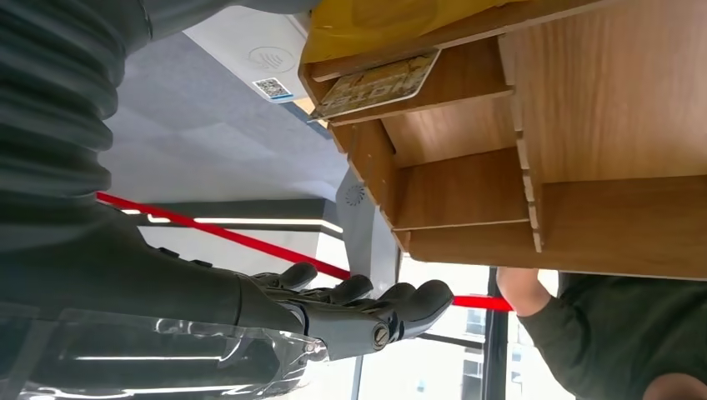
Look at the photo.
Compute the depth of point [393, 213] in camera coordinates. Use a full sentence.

The estimated depth of point [393, 213] from the camera is 0.222 m.

